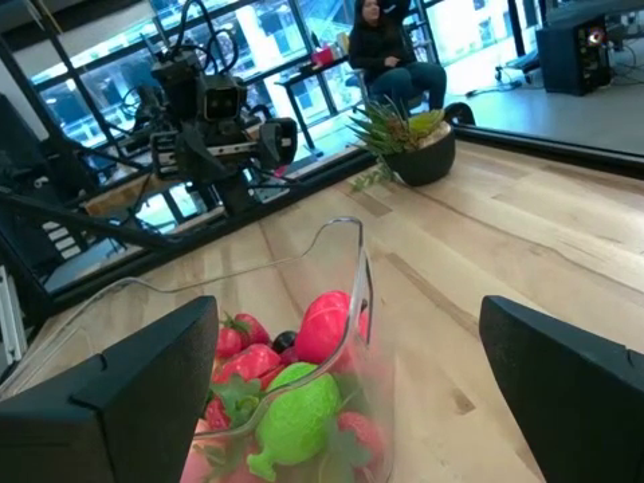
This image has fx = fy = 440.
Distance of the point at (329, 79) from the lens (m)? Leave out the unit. 3.641
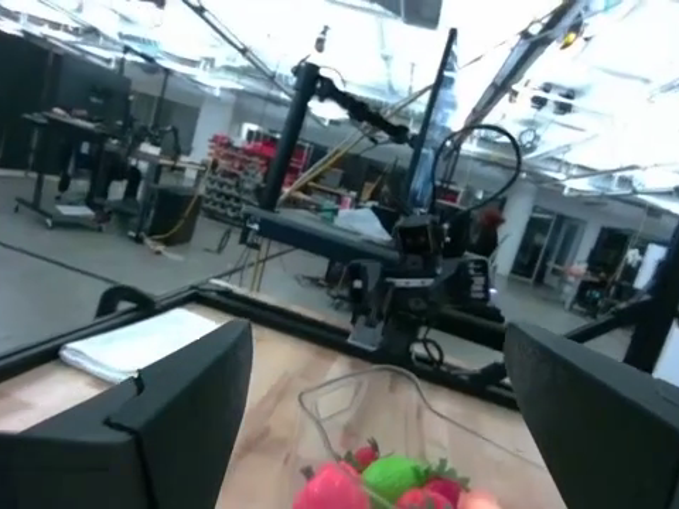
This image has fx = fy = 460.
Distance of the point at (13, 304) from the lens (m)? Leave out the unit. 2.388
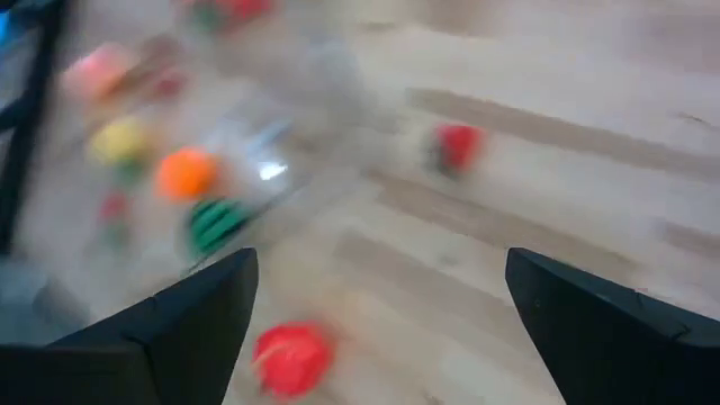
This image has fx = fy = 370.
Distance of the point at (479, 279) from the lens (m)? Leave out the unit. 0.266
